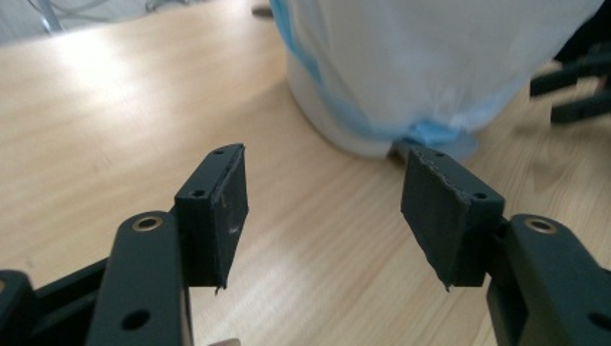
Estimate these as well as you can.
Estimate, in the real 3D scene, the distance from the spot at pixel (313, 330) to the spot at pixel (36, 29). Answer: 2089 millimeters
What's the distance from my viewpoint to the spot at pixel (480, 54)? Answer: 192 millimeters
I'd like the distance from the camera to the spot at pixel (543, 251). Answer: 62 millimeters
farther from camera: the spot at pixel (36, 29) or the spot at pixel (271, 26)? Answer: the spot at pixel (36, 29)
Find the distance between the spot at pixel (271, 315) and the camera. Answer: 187 millimeters
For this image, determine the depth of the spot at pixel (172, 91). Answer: 320 millimeters
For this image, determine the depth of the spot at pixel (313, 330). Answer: 184 millimeters
